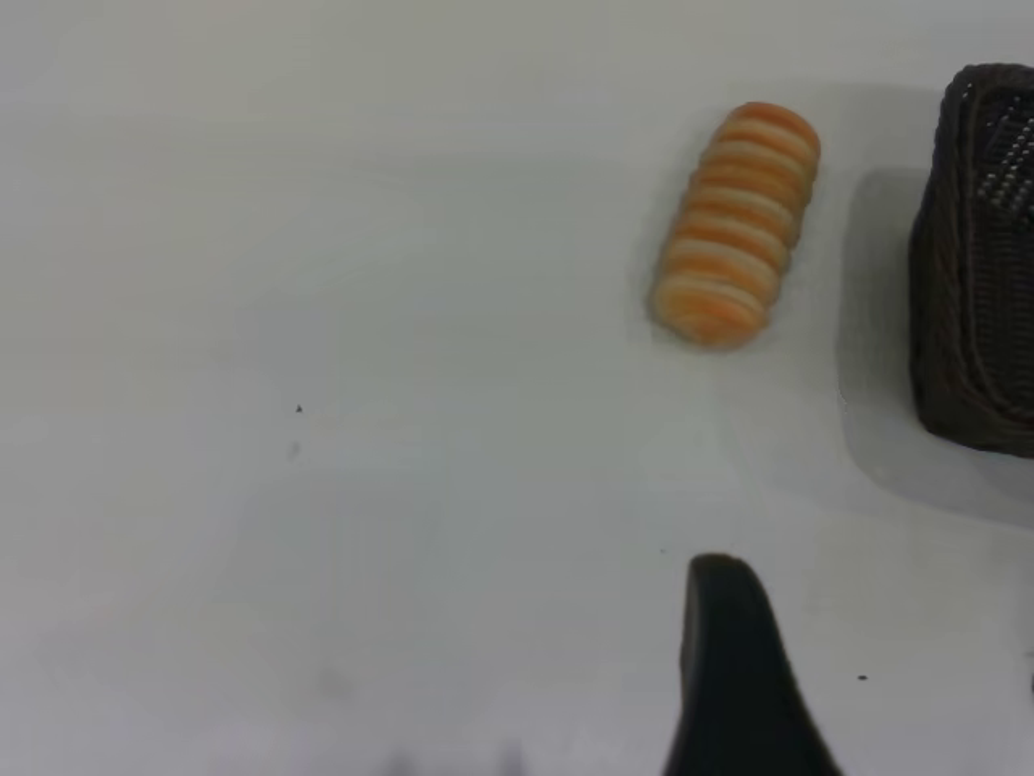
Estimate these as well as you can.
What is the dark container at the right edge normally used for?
It is normally used for holding or storing small items.
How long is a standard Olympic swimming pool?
50 metres
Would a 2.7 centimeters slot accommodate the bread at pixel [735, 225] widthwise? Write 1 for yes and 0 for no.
0
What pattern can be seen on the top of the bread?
It has alternating pale and orange-brown bands running across it.
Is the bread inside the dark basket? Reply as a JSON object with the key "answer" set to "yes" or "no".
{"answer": "no"}
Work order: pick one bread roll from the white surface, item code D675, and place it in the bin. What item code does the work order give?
D675
